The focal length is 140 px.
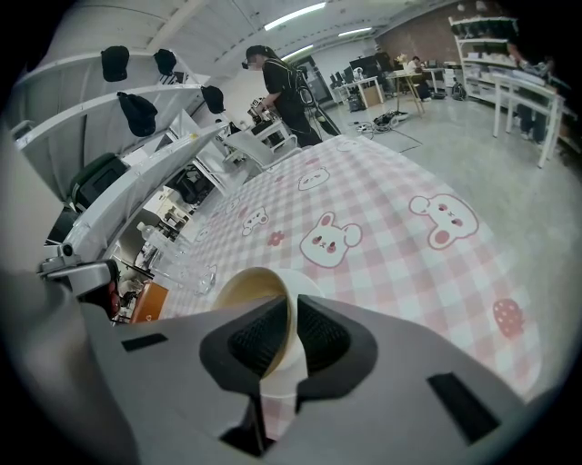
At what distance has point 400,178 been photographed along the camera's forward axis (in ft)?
0.587

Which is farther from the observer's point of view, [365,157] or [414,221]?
[365,157]

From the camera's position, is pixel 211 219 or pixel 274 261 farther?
pixel 211 219

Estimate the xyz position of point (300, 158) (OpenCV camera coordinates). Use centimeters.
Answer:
(3.0, -23.8, 43.0)

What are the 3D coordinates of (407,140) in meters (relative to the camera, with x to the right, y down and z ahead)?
(1.389, -1.065, 1.168)

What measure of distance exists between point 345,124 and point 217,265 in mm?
3401

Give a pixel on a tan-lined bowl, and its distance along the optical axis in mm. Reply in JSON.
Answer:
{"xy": [244, 282], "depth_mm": 147}

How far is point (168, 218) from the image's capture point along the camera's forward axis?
9.497 ft

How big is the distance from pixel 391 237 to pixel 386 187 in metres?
0.092

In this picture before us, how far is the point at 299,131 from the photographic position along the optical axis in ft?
3.919

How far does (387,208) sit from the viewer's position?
164 mm

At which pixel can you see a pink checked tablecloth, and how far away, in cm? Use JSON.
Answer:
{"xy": [391, 245], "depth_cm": 13.6}

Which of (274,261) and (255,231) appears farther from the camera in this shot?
(255,231)

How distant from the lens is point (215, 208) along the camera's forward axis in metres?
0.611

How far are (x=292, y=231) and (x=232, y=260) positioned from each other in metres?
0.153

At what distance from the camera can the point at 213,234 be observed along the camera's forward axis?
1.425 feet

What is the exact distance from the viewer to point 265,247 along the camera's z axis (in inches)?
9.88

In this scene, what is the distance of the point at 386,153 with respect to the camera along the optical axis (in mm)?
243

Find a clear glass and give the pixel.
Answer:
(188,269)

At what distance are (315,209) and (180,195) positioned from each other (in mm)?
2121
